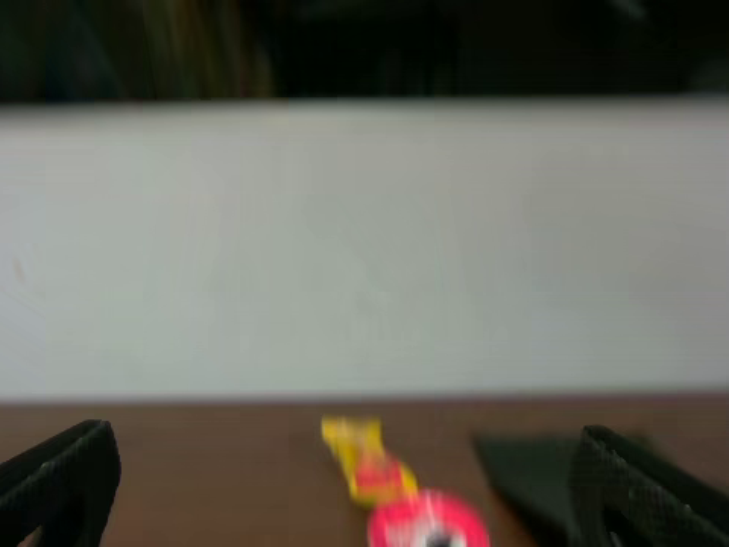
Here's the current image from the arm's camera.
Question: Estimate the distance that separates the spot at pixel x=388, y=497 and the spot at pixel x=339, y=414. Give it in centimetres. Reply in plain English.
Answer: The distance of the spot at pixel x=388, y=497 from the spot at pixel x=339, y=414 is about 19.8 cm.

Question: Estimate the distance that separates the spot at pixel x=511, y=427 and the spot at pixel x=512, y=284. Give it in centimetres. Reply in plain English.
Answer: The distance of the spot at pixel x=511, y=427 from the spot at pixel x=512, y=284 is about 18.0 cm.

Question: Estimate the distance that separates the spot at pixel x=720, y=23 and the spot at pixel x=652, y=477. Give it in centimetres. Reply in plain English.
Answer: The distance of the spot at pixel x=720, y=23 from the spot at pixel x=652, y=477 is about 77.0 cm.

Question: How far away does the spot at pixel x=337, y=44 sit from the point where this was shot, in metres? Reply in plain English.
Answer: The spot at pixel x=337, y=44 sits 0.621 m from the camera.

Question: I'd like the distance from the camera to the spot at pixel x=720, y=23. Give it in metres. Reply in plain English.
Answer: The spot at pixel x=720, y=23 lies at roughly 0.634 m from the camera.

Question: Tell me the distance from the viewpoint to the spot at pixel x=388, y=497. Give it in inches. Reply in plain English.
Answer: The range from the camera to the spot at pixel x=388, y=497 is 17.5 in.

